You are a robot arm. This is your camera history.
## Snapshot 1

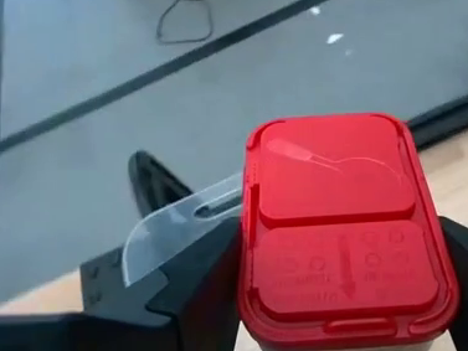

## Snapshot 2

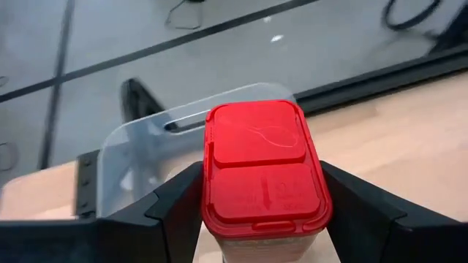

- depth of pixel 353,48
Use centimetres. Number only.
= 124.7
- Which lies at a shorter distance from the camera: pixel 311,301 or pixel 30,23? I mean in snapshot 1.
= pixel 311,301
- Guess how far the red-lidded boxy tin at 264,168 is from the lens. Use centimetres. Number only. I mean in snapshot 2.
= 8.9
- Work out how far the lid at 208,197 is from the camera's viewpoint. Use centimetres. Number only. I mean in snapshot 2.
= 8.4
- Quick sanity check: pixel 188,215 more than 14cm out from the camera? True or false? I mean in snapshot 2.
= false
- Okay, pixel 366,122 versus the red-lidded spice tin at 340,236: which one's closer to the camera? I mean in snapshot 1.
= red-lidded spice tin at 340,236
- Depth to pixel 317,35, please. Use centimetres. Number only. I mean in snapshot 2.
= 132.9
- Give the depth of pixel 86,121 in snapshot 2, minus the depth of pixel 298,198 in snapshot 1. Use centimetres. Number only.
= 129.9
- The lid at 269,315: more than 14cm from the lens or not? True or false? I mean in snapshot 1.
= false
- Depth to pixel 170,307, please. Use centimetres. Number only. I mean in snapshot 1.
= 6.3
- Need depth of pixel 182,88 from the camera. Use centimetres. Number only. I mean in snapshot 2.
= 135.6
